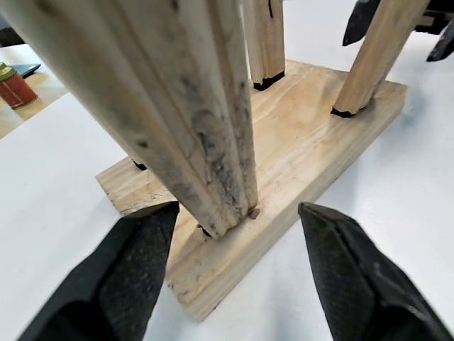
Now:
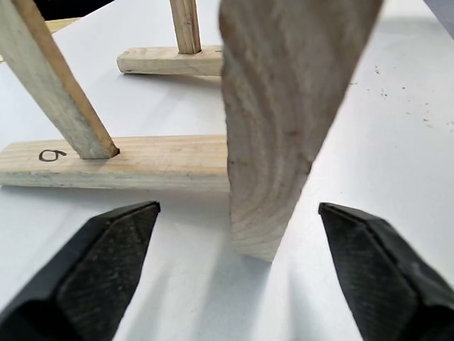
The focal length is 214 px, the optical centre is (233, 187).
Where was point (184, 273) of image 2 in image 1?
out of view
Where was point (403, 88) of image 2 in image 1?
out of view
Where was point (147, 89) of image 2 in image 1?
hidden
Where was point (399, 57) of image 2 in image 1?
out of view
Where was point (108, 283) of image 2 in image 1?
on the gripper
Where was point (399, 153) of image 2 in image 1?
out of view
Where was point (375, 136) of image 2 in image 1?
out of view
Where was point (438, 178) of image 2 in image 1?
out of view
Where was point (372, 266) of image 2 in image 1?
on the gripper
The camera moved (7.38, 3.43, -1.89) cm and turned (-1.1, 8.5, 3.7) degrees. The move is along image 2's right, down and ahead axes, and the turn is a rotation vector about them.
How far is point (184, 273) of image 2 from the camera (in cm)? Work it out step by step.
Same point in image 1: out of view, so can't triangulate
Depth by eye ≈ 12.5 cm
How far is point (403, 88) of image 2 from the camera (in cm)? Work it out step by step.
Same point in image 1: out of view, so can't triangulate
Depth by eye ≈ 21.5 cm
